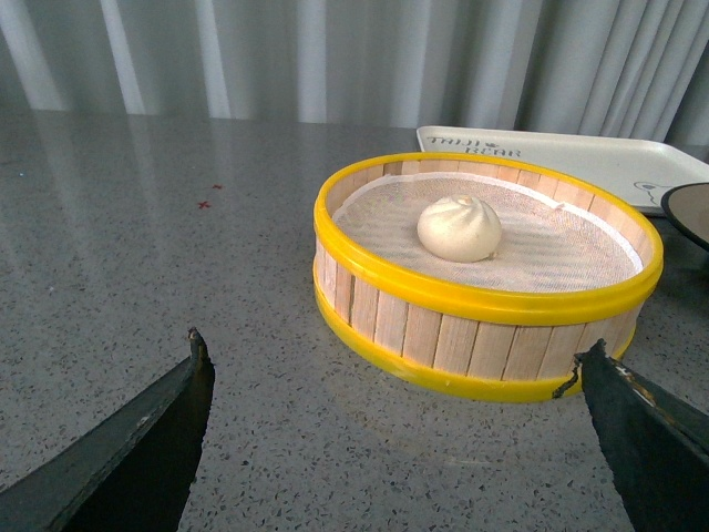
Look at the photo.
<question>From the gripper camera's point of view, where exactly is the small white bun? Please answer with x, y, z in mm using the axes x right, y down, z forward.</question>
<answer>68, -29, 289</answer>
